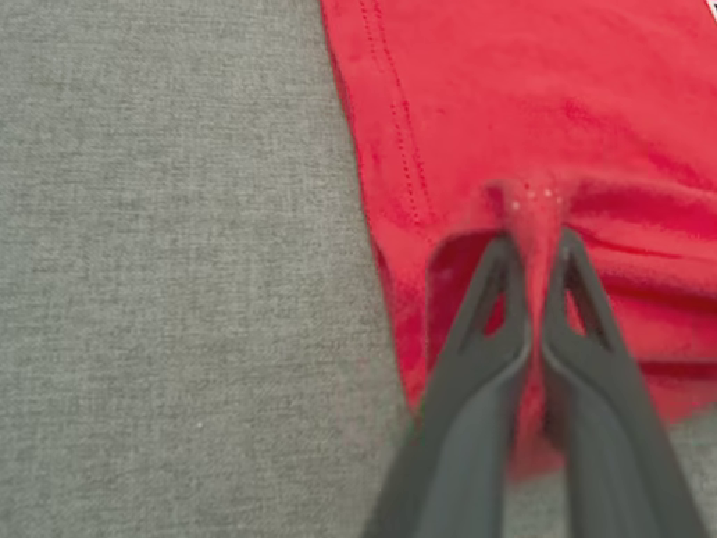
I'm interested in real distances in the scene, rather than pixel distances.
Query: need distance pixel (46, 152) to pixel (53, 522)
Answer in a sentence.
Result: That's roughly 3.4 in.
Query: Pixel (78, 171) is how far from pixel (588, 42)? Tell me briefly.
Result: Approximately 6.2 in.
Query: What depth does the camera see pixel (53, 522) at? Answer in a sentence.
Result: I'd estimate 6.0 in.
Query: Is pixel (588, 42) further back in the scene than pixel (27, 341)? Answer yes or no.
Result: Yes
